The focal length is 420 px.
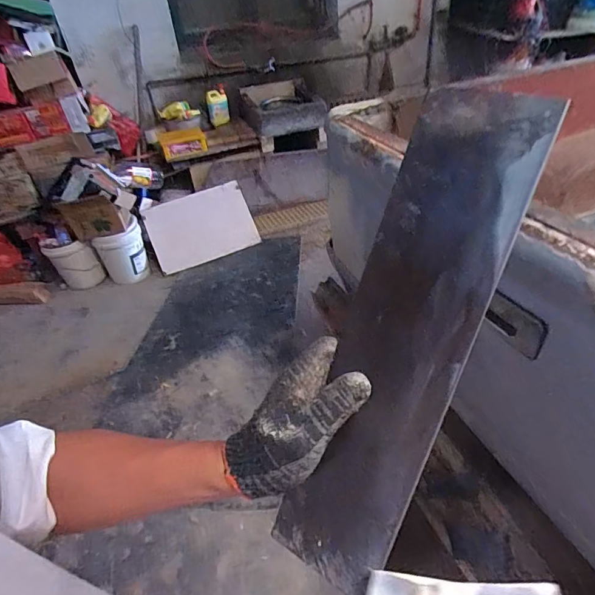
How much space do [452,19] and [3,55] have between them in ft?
6.46

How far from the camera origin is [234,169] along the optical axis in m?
2.19

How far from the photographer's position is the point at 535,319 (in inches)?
24.38

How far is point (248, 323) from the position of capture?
1.99 meters

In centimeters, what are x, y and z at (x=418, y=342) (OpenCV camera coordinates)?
(8.4, 3.2, 29.4)

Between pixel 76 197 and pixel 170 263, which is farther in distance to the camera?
pixel 170 263

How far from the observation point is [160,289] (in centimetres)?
207.1

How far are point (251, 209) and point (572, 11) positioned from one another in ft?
5.88

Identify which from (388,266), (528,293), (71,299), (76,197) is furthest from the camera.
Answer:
(71,299)

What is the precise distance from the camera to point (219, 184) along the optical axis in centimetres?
217.6

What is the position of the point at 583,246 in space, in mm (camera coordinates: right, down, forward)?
(350, -63, 516)

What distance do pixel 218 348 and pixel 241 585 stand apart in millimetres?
912

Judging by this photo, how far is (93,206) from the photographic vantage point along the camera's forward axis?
169.8cm

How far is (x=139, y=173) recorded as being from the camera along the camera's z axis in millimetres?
1847

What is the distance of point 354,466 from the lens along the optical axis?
0.32 metres

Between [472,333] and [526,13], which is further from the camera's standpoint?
[526,13]

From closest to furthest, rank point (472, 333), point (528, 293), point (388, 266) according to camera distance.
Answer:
point (472, 333) → point (388, 266) → point (528, 293)

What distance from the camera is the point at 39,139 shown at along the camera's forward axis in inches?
57.59

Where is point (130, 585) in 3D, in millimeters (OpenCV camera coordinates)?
(-477, 822, 1205)

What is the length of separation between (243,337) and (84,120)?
106.2cm

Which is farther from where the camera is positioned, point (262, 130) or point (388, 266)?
point (262, 130)

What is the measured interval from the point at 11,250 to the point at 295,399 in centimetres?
179.5

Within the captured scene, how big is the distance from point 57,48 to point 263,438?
1.46 meters
